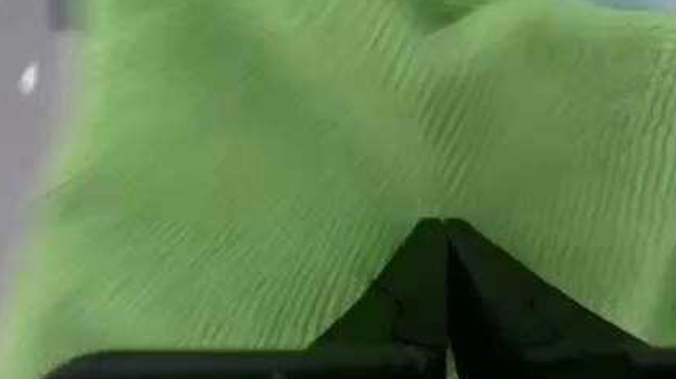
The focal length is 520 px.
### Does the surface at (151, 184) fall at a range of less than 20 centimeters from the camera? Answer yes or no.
yes

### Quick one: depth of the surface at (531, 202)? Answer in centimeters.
approximately 10 centimeters

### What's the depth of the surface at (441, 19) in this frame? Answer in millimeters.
approximately 100 millimeters

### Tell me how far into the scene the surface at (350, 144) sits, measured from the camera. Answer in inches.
approximately 4 inches

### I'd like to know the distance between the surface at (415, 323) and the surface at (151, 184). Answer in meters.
approximately 0.06 meters

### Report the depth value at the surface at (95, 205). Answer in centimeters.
approximately 10 centimeters

